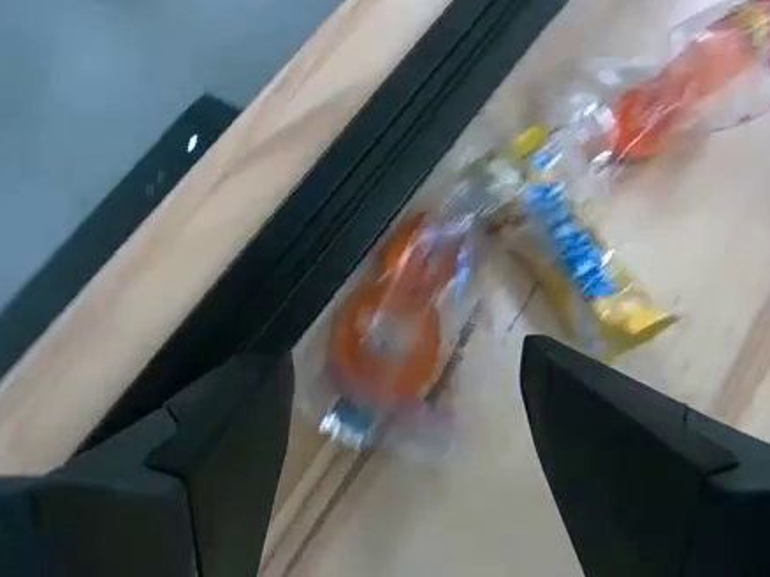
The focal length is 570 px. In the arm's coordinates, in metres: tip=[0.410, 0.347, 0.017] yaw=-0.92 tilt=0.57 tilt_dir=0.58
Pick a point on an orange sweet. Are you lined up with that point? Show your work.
Orange sweet: at (394, 312)
Where the gripper would land: (405, 368)
Offset right in the image ≈ -0.002 m
Offset up in the image ≈ 0.012 m
Image right, in the arm's axes = (cos(yaw), sin(yaw)) = (cos(-0.92), sin(-0.92)) = (0.606, -0.796)
Image up, in the arm's axes = (-sin(yaw), cos(yaw)) = (0.796, 0.606)
Move = offset right × image right + offset up × image up = -0.002 × (0.606, -0.796) + 0.012 × (0.796, 0.606) = (0.008, 0.009) m
Goal = tip + move = (0.410, 0.347) + (0.008, 0.009) = (0.418, 0.356) m
Length of the move = √(0.008² + 0.009²) = 0.012 m
Lined up (within 0.02 m)? 0.012 < 0.02, so yes
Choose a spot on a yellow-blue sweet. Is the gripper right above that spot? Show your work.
Yellow-blue sweet: at (581, 261)
Where the gripper would land: (405, 368)
Offset right in the image ≈ 0.036 m
Offset up in the image ≈ 0.022 m
Image right, in the arm's axes = (cos(yaw), sin(yaw)) = (cos(-0.92), sin(-0.92)) = (0.606, -0.796)
Image up, in the arm's axes = (-sin(yaw), cos(yaw)) = (0.796, 0.606)
Move = offset right × image right + offset up × image up = 0.036 × (0.606, -0.796) + 0.022 × (0.796, 0.606) = (0.039, -0.015) m
Goal = tip + move = (0.410, 0.347) + (0.039, -0.015) = (0.449, 0.332) m
Length of the move = √(0.039² + (-0.015)²) = 0.042 m
Lined up (within 0.02 m)? 0.042 ≥ 0.02, so no
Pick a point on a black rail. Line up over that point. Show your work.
Black rail: at (377, 153)
Where the gripper would land: (405, 368)
Offset right in the image ≈ -0.008 m
Offset up in the image ≈ 0.046 m
Image right, in the arm's axes = (cos(yaw), sin(yaw)) = (cos(-0.92), sin(-0.92)) = (0.606, -0.796)
Image up, in the arm's axes = (-sin(yaw), cos(yaw)) = (0.796, 0.606)
Move = offset right × image right + offset up × image up = -0.008 × (0.606, -0.796) + 0.046 × (0.796, 0.606) = (0.032, 0.034) m
Goal = tip + move = (0.410, 0.347) + (0.032, 0.034) = (0.442, 0.381) m
Length of the move = √(0.032² + 0.034²) = 0.047 m
Lined up before the move (within 0.02 m)? 0.047 ≥ 0.02, so no
